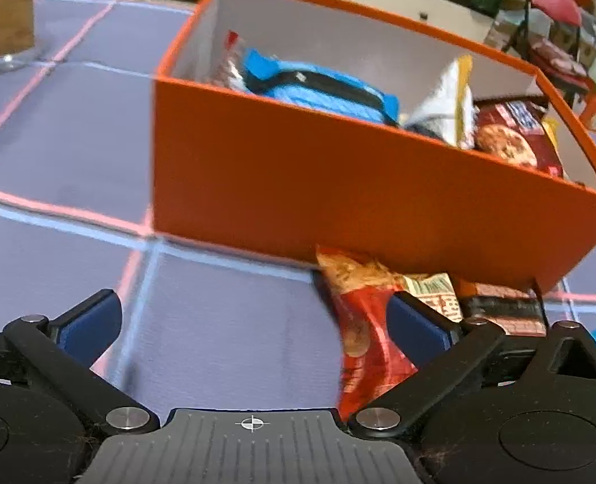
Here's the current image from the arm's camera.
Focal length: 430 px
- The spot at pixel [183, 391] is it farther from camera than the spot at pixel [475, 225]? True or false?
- False
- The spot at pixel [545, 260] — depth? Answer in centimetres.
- 25.0 centimetres
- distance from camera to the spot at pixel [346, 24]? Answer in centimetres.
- 29.8 centimetres
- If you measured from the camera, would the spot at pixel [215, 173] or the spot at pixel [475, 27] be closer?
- The spot at pixel [215, 173]
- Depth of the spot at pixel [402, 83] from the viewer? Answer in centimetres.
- 33.5 centimetres
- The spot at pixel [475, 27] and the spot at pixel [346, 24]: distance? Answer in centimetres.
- 141.9 centimetres
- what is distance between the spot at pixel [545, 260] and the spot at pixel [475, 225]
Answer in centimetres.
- 7.5 centimetres
